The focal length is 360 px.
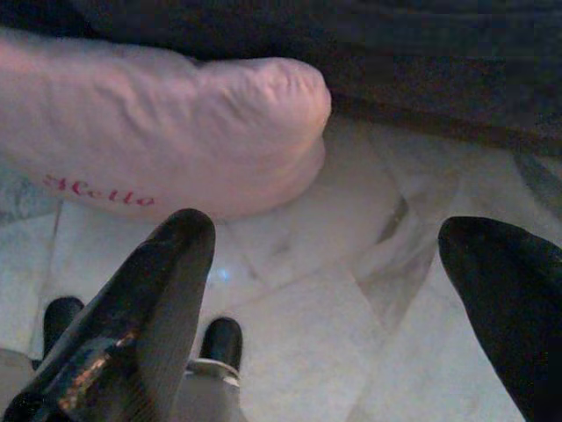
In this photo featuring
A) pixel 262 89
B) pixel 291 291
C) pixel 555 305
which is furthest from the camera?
pixel 291 291

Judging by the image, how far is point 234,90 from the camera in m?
0.311

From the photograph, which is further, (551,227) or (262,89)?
(551,227)

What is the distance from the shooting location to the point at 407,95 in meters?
0.380

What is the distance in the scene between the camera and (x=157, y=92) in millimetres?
327

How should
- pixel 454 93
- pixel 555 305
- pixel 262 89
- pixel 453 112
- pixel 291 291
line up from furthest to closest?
pixel 291 291, pixel 453 112, pixel 454 93, pixel 262 89, pixel 555 305

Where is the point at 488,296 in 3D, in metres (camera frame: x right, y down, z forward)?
(0.047, 0.020, 0.080)

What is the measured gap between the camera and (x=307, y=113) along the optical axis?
1.047 ft

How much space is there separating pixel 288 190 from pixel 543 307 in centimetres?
41.0

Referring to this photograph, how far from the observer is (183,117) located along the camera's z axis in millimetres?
331

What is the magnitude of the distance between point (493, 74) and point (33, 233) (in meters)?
0.709

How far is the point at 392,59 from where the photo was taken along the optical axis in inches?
12.59

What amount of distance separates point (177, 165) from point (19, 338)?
0.479 meters

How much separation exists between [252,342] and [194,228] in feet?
1.893

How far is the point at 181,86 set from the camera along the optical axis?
323 mm

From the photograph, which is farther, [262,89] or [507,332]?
[262,89]

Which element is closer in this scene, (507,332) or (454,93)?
(507,332)

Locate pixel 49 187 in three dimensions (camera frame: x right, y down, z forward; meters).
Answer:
(-0.302, -0.028, 0.456)

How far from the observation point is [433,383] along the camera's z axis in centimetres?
62.2

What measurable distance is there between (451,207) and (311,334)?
1.168ft

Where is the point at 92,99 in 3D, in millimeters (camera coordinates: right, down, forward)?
(-177, -102, 329)

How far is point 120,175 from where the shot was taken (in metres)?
0.387

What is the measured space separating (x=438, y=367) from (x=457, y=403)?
0.068 meters
